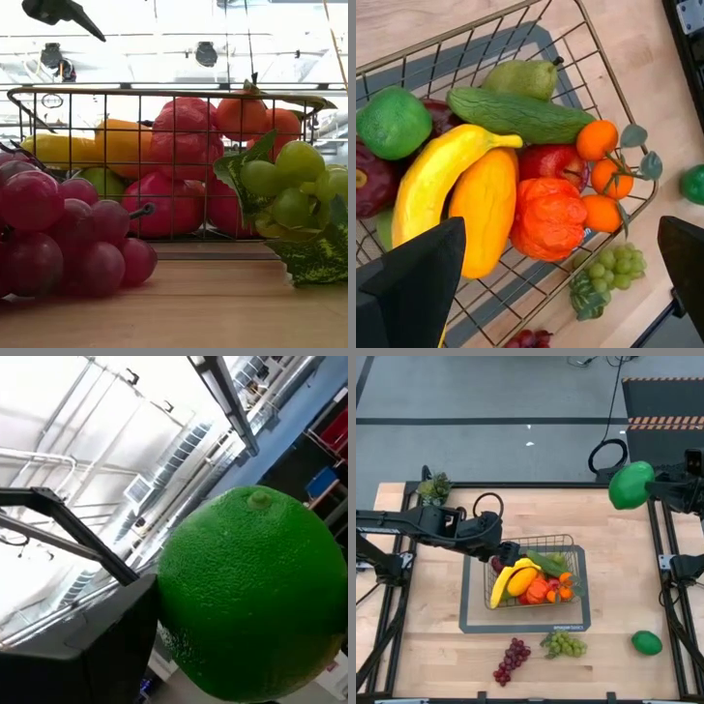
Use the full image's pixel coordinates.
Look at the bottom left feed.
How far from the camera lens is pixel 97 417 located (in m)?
3.00

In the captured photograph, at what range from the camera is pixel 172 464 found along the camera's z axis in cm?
421.0

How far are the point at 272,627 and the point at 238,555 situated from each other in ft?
0.07

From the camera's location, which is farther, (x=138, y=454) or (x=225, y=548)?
(x=138, y=454)

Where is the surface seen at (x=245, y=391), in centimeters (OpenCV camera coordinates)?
(103.5, -200.9, 442.7)

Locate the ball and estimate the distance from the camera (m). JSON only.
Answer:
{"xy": [251, 593], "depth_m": 0.081}

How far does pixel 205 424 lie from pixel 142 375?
1390 millimetres

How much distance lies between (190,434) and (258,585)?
4.17 metres

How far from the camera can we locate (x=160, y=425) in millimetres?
3800

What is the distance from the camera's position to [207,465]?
16.203 feet

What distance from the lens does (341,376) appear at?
13.752ft

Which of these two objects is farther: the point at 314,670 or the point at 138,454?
the point at 138,454

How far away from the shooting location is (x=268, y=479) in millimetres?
4648

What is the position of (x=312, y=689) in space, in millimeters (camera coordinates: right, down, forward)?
(1210, 1401, 2567)

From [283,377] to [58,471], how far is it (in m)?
3.42

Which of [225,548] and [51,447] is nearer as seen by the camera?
[225,548]

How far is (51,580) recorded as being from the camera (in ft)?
14.58

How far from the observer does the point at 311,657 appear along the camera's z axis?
8.3 cm
